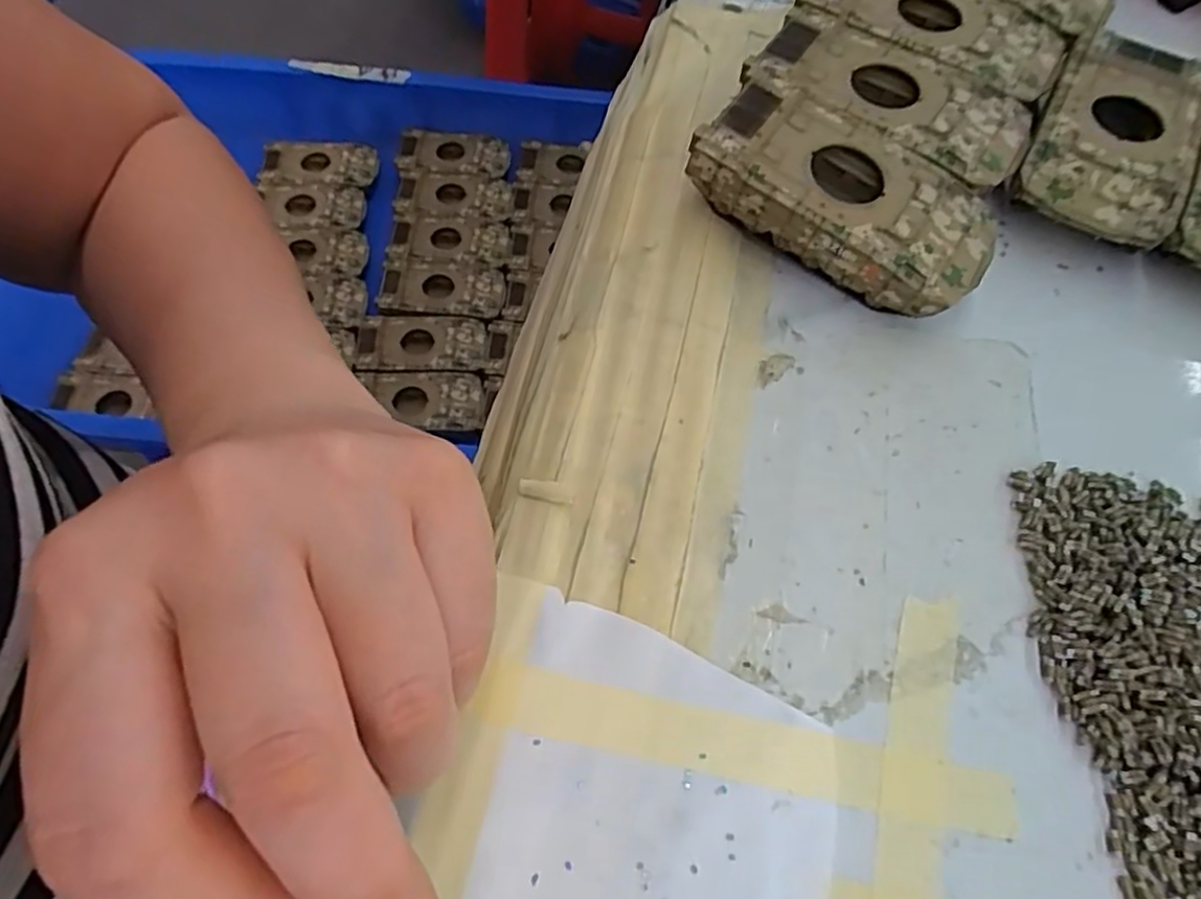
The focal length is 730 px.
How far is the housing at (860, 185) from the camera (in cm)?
24.0
